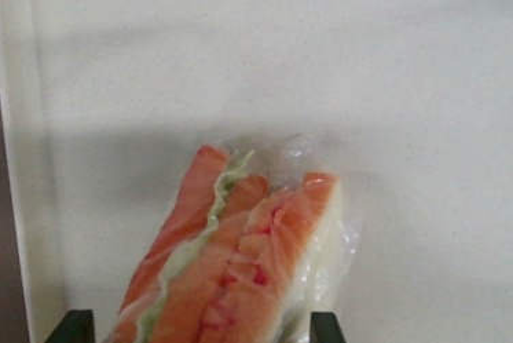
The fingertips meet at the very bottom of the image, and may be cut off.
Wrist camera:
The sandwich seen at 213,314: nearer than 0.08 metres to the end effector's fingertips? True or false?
true
